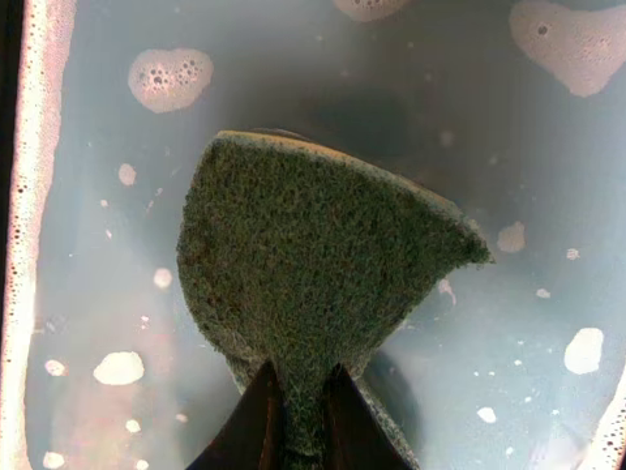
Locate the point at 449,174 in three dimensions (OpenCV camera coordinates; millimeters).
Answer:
(33, -15, 103)

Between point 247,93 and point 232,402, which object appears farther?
point 232,402

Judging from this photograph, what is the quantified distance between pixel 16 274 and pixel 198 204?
71 millimetres

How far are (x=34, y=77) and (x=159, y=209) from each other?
0.044 metres

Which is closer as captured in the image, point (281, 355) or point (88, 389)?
point (281, 355)

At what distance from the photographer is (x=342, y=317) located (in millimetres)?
83

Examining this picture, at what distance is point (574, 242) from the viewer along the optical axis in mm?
109

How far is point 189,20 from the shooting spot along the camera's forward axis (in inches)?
4.06

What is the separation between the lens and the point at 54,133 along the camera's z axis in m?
0.106

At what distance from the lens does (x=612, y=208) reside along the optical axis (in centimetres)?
10.7

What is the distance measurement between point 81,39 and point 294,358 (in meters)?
0.092

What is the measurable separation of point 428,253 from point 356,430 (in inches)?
1.49

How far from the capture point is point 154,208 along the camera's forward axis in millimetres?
110

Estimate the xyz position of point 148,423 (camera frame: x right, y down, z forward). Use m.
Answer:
(-0.051, 0.058, 0.127)

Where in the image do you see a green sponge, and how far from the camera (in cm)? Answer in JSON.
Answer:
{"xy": [312, 248], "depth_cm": 8.2}

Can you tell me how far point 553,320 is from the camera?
0.372ft

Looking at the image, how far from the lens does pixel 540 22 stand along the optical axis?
99 mm

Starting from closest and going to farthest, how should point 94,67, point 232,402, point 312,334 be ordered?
point 312,334 → point 94,67 → point 232,402
